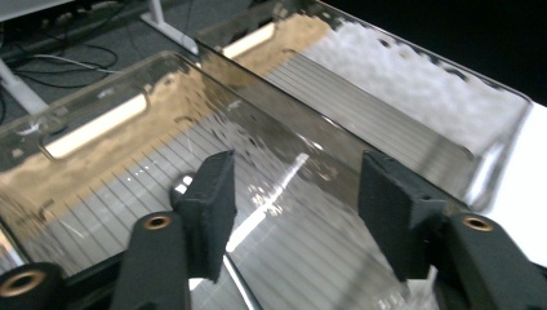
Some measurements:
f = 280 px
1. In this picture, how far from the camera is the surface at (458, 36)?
That's 418 millimeters.
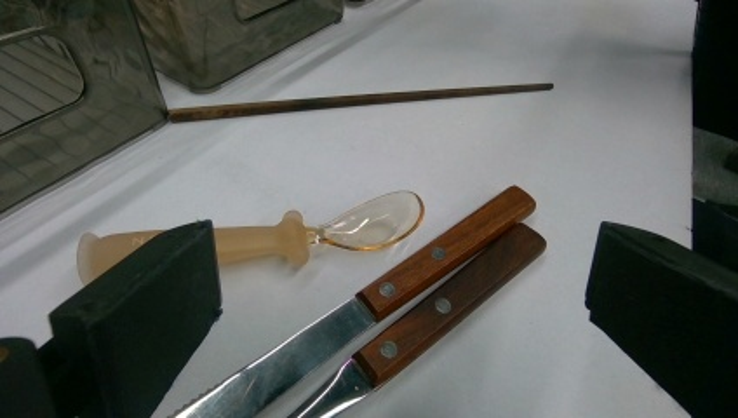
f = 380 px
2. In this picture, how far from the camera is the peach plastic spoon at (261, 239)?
That's 150 millimeters.
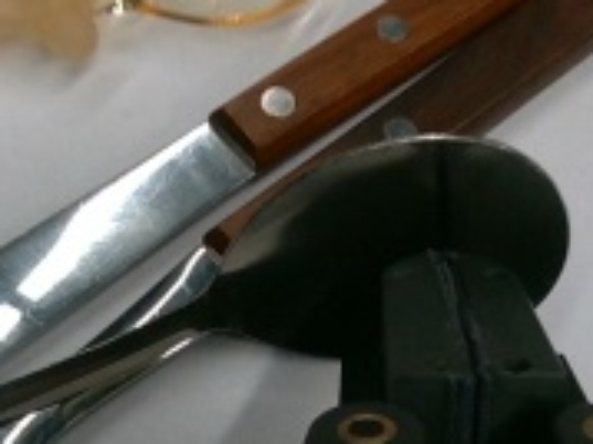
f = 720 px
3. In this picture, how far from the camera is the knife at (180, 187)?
That's 121 millimeters.
